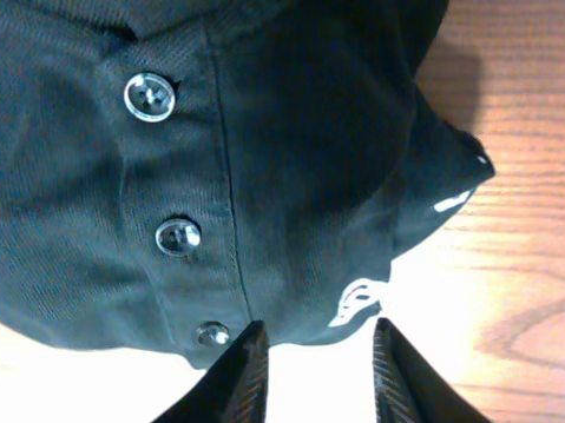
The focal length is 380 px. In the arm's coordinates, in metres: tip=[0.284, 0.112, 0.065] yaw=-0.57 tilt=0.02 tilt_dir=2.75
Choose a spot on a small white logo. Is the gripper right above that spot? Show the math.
Small white logo: pixel (362, 293)
Where the gripper would land: (319, 295)
Error right in the image ≈ 0.014 m
Error up in the image ≈ -0.009 m
Image right, in the arm's axes = (cos(yaw), sin(yaw)) = (cos(-0.57), sin(-0.57)) = (0.842, -0.540)
Image up, in the arm's axes = (-sin(yaw), cos(yaw)) = (0.540, 0.842)
Move = error right · image right + error up · image up = 0.014 · (0.842, -0.540) + (-0.009) · (0.540, 0.842) = (0.007, -0.015) m
New position = tip + move = (0.284, 0.112) + (0.007, -0.015) = (0.291, 0.097) m
Distance to move = √(0.007² + (-0.015)²) = 0.017 m
Lined up (within 0.02 m)? 0.017 < 0.02, so yes
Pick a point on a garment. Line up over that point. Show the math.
Garment: pixel (145, 233)
Where the gripper would land: (319, 295)
Error right in the image ≈ -0.046 m
Error up in the image ≈ 0.023 m
Image right, in the arm's axes = (cos(yaw), sin(yaw)) = (cos(-0.57), sin(-0.57)) = (0.842, -0.540)
Image up, in the arm's axes = (-sin(yaw), cos(yaw)) = (0.540, 0.842)
Move = error right · image right + error up · image up = -0.046 · (0.842, -0.540) + 0.023 · (0.540, 0.842) = (-0.026, 0.044) m
New position = tip + move = (0.284, 0.112) + (-0.026, 0.044) = (0.258, 0.156) m
Distance to move = √((-0.026)² + 0.044²) = 0.051 m
Lined up before the move (within 0.02 m)? 0.051 ≥ 0.02, so no
